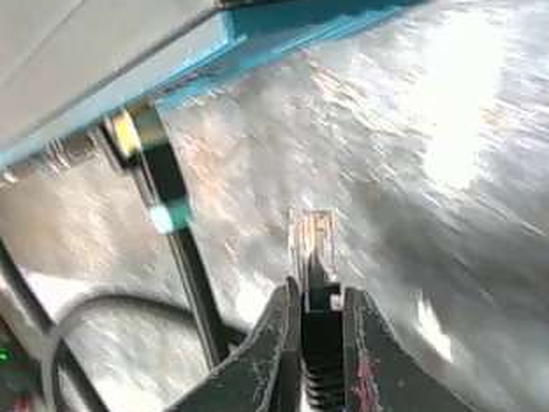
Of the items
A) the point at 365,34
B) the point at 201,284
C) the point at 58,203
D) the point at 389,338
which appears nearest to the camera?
the point at 389,338

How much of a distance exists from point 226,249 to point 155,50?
110mm

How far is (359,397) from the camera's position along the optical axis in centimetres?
9.6

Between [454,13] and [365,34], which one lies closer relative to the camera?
[454,13]

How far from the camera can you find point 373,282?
0.529 feet

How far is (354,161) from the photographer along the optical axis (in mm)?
154

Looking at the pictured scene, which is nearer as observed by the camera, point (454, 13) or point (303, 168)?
point (454, 13)

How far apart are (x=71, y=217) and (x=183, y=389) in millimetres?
116

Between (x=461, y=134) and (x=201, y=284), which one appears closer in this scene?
(x=461, y=134)

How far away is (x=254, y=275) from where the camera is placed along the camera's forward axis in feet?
0.695

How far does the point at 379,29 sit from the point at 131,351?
25.2cm

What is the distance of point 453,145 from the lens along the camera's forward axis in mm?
128

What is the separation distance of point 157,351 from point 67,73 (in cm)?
17.9

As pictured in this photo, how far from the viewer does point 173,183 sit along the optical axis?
0.576 ft

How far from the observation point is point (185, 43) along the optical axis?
11.0 cm

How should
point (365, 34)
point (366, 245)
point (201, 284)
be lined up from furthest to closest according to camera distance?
point (201, 284) > point (366, 245) > point (365, 34)

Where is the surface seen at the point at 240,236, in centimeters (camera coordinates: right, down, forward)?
(-1.0, 0.9, 21.2)

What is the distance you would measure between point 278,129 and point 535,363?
0.085 m

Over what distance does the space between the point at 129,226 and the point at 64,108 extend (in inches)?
4.96

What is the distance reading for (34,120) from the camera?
0.194 metres

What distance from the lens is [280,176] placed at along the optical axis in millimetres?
182

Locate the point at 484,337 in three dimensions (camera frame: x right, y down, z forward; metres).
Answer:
(0.043, 0.027, 0.136)

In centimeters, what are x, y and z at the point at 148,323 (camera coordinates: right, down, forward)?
(-5.5, 5.2, 31.0)
